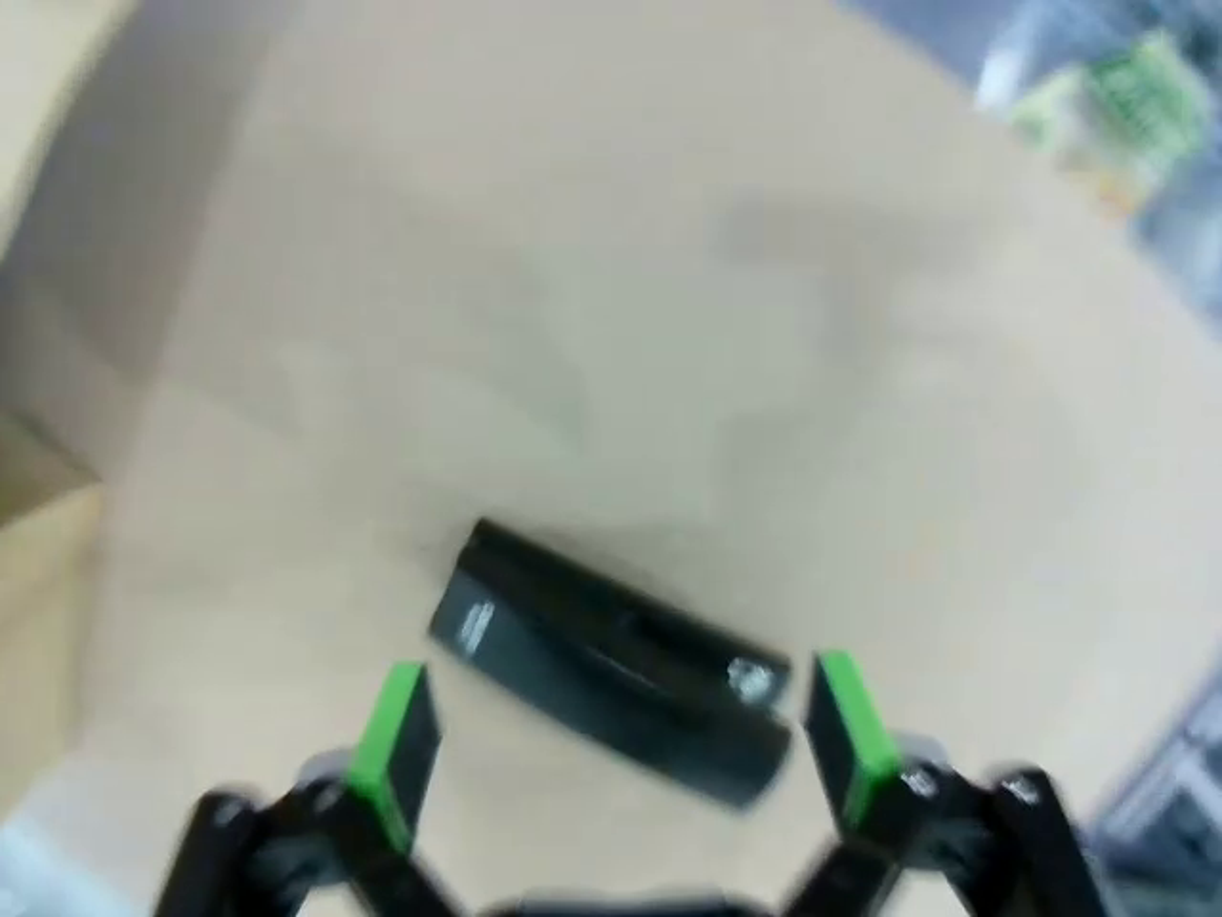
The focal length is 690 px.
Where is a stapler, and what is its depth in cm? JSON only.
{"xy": [611, 660], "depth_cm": 18.4}
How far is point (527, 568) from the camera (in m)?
0.210
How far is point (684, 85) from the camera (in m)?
0.184
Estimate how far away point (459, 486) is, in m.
0.220
